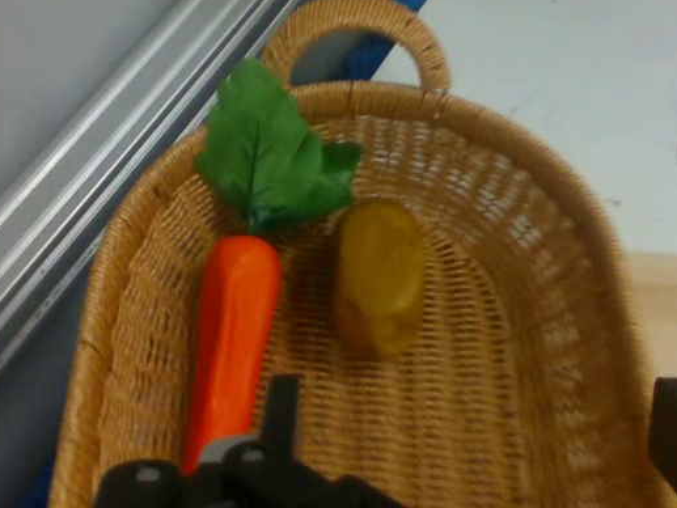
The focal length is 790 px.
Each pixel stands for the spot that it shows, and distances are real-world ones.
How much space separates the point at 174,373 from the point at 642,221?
29.8cm

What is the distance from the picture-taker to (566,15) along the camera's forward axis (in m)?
0.59

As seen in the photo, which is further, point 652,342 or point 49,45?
point 49,45

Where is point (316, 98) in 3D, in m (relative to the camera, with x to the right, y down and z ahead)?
(-0.013, -0.089, 0.456)

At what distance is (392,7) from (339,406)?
0.714ft

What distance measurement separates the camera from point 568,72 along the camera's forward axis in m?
0.57

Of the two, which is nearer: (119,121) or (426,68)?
(426,68)

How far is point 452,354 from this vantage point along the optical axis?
0.44 meters

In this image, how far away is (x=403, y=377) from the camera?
0.43 metres

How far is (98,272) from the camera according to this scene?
395 mm

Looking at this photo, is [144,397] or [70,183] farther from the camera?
[70,183]

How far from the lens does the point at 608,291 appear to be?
0.39m

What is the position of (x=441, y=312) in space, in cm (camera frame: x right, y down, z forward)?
(5.9, 3.4, 45.5)

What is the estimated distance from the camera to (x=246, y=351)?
409 millimetres

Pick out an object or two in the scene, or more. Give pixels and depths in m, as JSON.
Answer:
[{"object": "carrot", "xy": [231, 343], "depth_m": 0.407}, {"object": "basket", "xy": [536, 362], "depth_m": 0.428}]

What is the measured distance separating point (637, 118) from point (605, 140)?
31 mm

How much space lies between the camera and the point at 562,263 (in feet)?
1.41

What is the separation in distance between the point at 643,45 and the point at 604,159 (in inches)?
4.44
